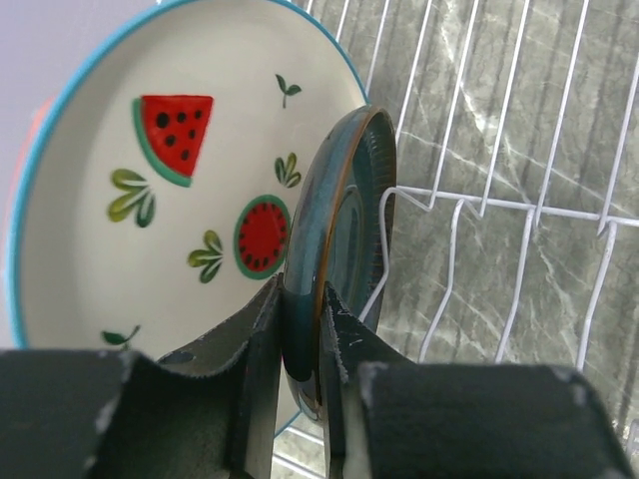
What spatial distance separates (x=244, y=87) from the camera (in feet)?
0.523

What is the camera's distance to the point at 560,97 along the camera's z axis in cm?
24.1

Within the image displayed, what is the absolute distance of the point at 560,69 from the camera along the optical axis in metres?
0.243

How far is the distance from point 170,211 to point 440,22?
0.788 ft

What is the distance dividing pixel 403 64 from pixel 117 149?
0.739 feet

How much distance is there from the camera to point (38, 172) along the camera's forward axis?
101mm

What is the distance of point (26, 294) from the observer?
0.340ft

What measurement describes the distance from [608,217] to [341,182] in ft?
0.620

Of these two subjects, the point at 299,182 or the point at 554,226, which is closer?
the point at 299,182

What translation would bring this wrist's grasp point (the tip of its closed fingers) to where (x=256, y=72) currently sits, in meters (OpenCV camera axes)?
(-0.020, -0.088, 0.013)

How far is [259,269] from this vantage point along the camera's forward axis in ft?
0.624

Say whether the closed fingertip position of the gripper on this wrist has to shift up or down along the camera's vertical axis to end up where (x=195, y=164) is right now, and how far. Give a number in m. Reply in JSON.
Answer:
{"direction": "up", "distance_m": 0.048}

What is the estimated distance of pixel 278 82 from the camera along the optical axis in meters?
0.175

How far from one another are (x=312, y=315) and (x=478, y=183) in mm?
183

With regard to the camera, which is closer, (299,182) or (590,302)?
(299,182)

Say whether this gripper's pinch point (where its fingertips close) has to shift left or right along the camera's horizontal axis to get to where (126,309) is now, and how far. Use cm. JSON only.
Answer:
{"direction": "left", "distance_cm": 6.1}

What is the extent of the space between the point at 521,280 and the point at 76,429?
253mm

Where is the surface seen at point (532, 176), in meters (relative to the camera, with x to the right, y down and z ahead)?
(0.134, -0.041, 0.242)

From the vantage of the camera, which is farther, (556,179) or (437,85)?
(437,85)

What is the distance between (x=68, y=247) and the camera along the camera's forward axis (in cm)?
11.6

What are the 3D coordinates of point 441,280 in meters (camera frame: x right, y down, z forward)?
(0.081, 0.025, 0.256)

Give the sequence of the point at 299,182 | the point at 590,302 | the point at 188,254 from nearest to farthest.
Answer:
1. the point at 188,254
2. the point at 299,182
3. the point at 590,302

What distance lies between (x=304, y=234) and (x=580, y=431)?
0.094m

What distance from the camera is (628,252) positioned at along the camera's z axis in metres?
0.220

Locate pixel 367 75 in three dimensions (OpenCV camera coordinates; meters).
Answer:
(0.037, -0.124, 0.290)

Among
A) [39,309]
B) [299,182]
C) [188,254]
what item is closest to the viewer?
[39,309]

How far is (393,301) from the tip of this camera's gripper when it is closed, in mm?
131
